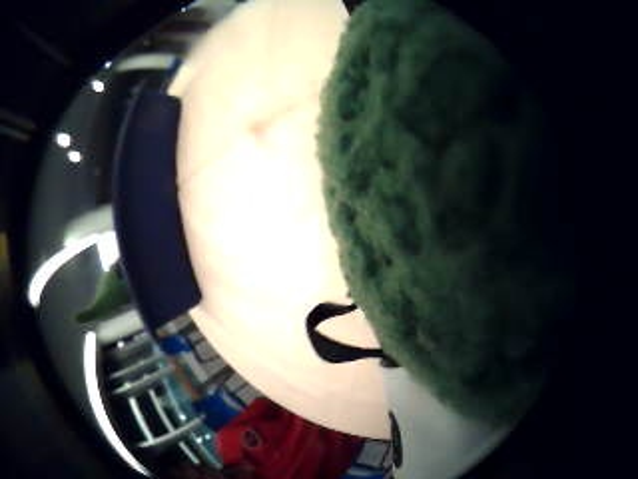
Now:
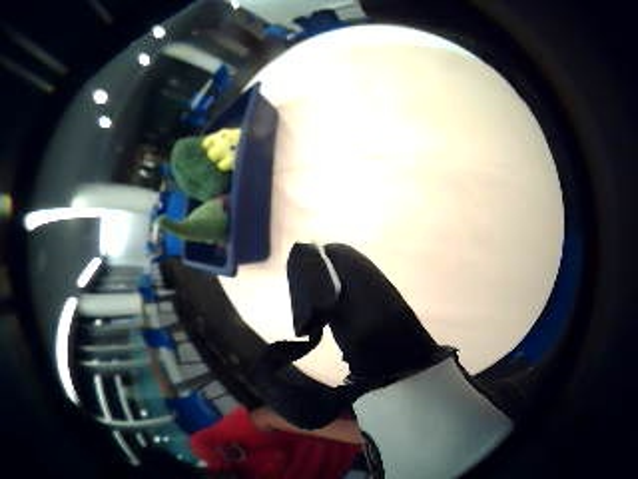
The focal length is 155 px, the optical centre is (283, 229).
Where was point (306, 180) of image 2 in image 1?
[202, 198]
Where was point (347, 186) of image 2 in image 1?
[247, 207]
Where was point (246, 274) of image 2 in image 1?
[195, 308]
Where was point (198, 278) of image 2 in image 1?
hidden
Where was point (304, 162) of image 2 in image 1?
[198, 167]
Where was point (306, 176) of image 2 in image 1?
[202, 191]
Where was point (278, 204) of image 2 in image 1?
[189, 233]
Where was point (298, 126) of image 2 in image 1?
[193, 110]
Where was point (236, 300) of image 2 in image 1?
[200, 329]
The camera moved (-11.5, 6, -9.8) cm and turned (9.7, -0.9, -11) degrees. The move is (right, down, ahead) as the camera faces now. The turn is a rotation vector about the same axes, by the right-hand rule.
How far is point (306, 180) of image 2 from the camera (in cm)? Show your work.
In image 1: (202, 198)
Lens distortion: too large to triangulate
Depth by eye ≈ 25.4 cm
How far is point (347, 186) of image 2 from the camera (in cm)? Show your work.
In image 1: (247, 207)
Lens distortion: small
Corrected for the turn = (247, 207) rotated by (-9.7, 0.9, 11) degrees = (252, 227)
Disparity in x = 252 − 347 = -95 px
Pixels from centre = 252 − 283 = -31 px
Depth = (focal length × move right − pixels from centre × move ahead) / disparity = (155 × (-11.5) − (-31) × (-9.8)) / (-95) = (-1782.5 − 303.8) / (-95) = -2086.3 / (-95) = 22.0 cm
